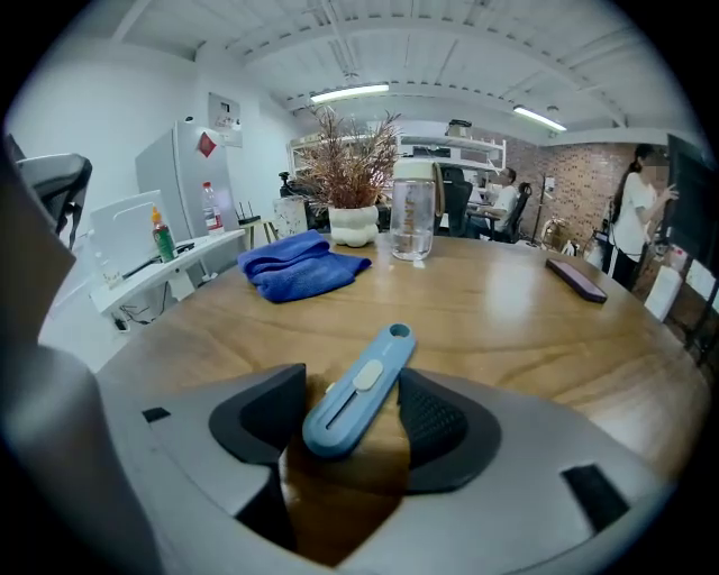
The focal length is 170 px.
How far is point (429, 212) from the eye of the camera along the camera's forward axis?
0.240 metres

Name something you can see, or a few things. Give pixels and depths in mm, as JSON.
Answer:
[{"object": "light blue utility knife", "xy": [360, 388], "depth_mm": 88}]

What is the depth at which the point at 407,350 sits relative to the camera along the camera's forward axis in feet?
0.383

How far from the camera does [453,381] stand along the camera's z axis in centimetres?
6.8

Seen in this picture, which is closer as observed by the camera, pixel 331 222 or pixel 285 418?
pixel 285 418

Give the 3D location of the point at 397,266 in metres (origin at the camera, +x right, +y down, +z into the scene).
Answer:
(0.065, -0.030, 0.264)

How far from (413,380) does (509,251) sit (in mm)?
445

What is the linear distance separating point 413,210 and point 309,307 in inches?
7.96

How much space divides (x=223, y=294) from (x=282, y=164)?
10.551 feet

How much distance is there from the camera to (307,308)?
18.3 centimetres

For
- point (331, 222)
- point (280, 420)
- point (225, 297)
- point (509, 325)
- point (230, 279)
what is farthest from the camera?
point (331, 222)

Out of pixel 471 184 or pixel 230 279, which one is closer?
pixel 230 279

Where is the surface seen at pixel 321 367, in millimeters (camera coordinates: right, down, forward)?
(-25, 62, 118)

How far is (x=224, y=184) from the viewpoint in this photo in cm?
101.6

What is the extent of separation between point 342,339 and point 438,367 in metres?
0.081

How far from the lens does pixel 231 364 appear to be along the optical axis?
0.117m

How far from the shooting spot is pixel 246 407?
4.9cm

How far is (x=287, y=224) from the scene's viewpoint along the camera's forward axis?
35.1 cm
